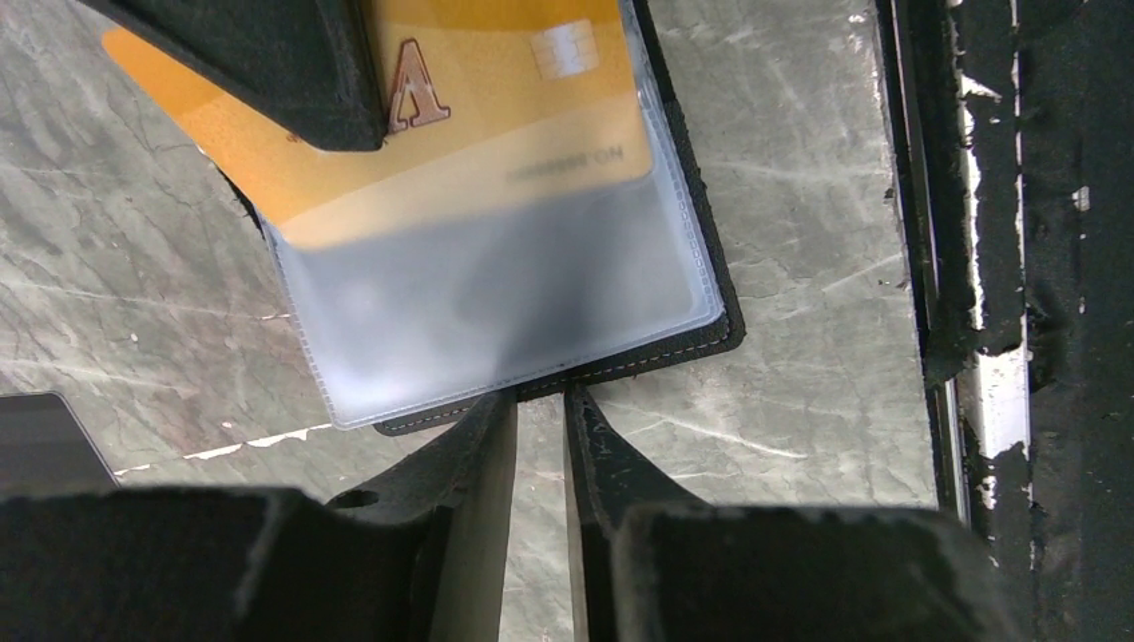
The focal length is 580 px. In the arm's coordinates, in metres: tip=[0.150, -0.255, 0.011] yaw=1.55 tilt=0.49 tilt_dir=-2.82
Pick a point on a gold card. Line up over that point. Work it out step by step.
Gold card: at (518, 127)
Going straight down, the gripper lands at: (541, 392)
Offset right in the image ≈ -0.001 m
Offset up in the image ≈ 0.066 m
Image right, in the arm's axes = (cos(yaw), sin(yaw)) = (cos(1.55), sin(1.55)) = (0.021, 1.000)
Image up, in the arm's axes = (-sin(yaw), cos(yaw)) = (-1.000, 0.021)
Move = offset right × image right + offset up × image up = -0.001 × (0.021, 1.000) + 0.066 × (-1.000, 0.021) = (-0.066, 0.000) m
Target = tip + move = (0.150, -0.255) + (-0.066, 0.000) = (0.084, -0.255) m
Distance to move = √((-0.066)² + 0.000²) = 0.066 m
Lined up to begin with (within 0.02 m)? 0.066 ≥ 0.02, so no
